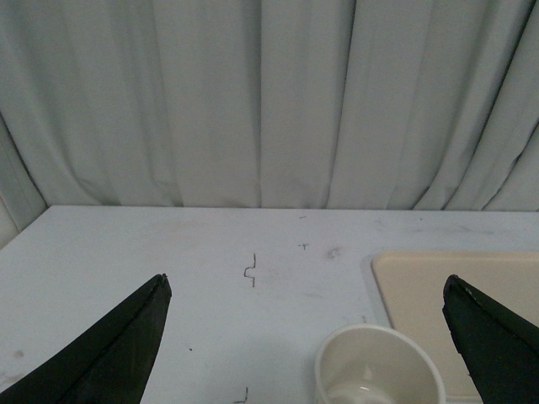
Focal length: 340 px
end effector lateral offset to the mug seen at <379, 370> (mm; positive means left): -97
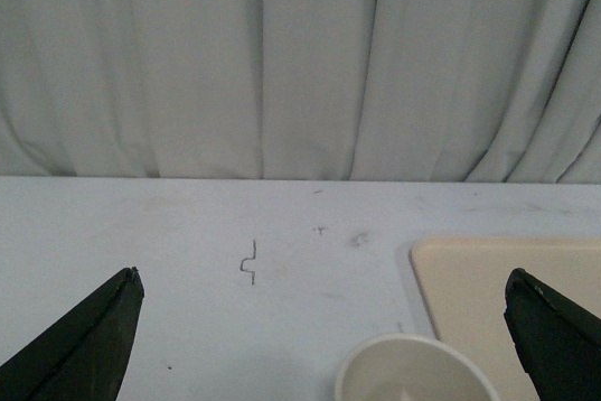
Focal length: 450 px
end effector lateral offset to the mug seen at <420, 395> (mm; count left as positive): -97
